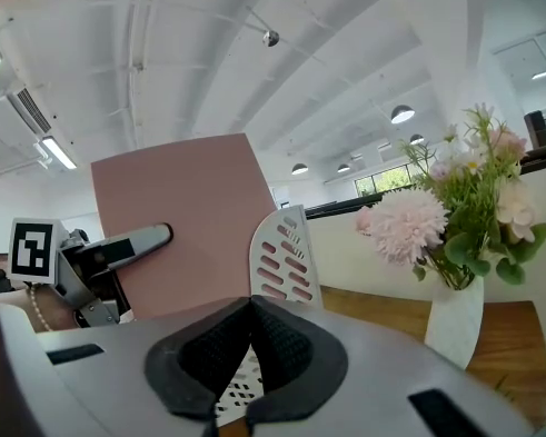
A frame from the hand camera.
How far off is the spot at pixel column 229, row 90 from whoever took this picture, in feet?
8.8 ft
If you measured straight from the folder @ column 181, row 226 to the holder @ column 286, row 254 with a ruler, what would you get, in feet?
0.5 ft
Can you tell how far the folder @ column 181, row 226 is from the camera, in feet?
0.6 ft
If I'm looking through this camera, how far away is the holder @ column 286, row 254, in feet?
0.8 ft
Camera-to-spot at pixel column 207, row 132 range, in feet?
12.3 ft
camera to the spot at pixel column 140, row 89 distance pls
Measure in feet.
5.4 ft
